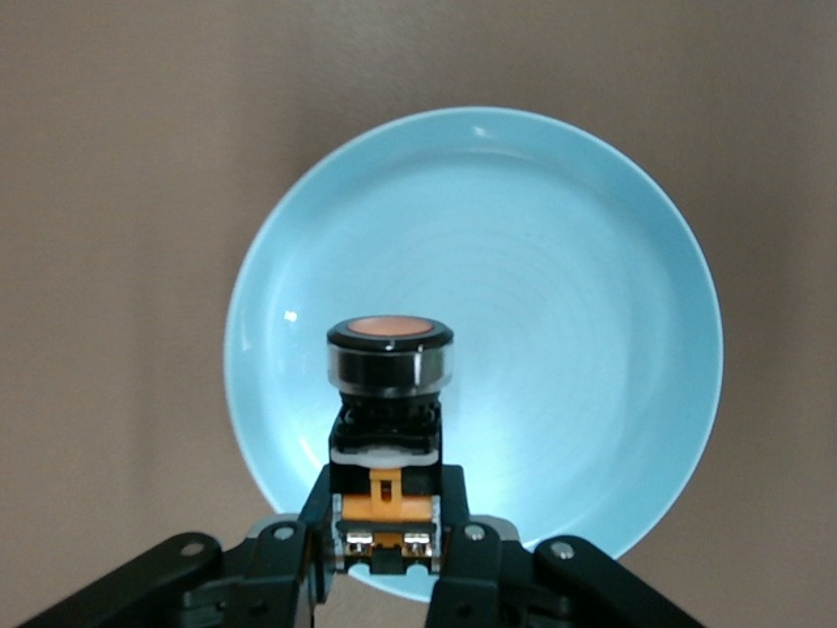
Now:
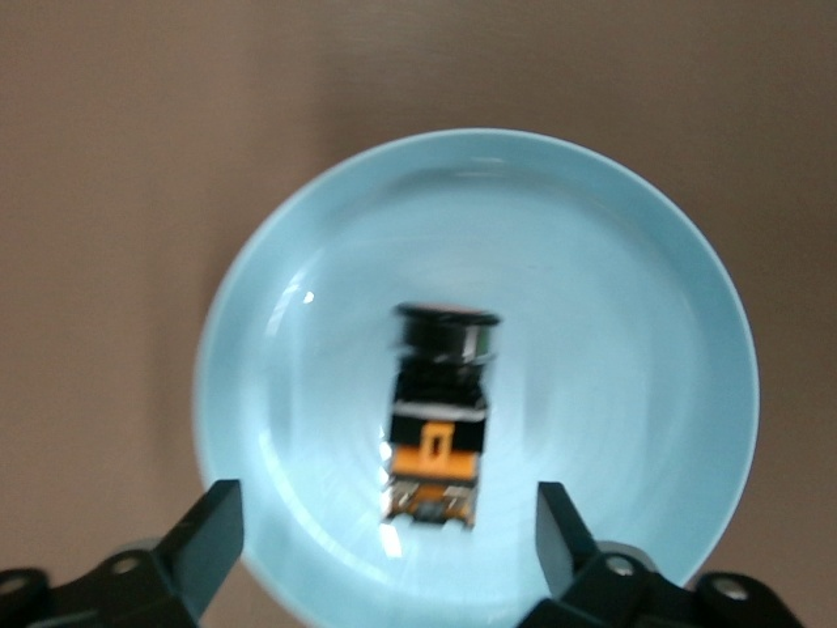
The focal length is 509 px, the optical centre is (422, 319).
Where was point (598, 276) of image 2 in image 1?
[577, 244]
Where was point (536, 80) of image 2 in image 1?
[521, 66]
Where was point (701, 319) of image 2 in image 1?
[670, 284]
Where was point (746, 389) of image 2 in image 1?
[711, 345]
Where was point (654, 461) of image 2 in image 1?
[630, 418]
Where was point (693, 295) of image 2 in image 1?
[663, 260]
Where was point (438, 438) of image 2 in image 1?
moved
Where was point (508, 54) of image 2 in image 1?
[495, 41]
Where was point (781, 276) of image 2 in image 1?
[739, 249]
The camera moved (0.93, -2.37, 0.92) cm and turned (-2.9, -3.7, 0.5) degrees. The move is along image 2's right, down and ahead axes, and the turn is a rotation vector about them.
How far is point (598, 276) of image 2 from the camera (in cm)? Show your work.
In image 1: (577, 244)
Lens distortion: small
Corrected for the turn = (577, 244) rotated by (2.9, 3.7, -0.5) degrees = (614, 214)
Shift in y = 214 - 276 = -62 px
Pixels from centre = 214 - 319 = -105 px
Depth = (focal length × move down - pixels from centre × move ahead) / shift = (509 × (-2.37) - (-105) × 0.92) / (-62) = (-1206.33 - (-96.6)) / (-62) = -1109.73 / (-62) = 17.9 cm
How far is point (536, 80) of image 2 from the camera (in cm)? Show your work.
In image 1: (521, 66)
Lens distortion: small
Corrected for the turn = (521, 66) rotated by (2.9, 3.7, -0.5) degrees = (556, 28)
Shift in y = 28 - 80 = -52 px
Pixels from centre = 28 - 319 = -291 px
Depth = (focal length × move down - pixels from centre × move ahead) / shift = (509 × (-2.37) - (-291) × 0.92) / (-52) = (-1206.33 - (-267.72)) / (-52) = -938.61 / (-52) = 18.1 cm
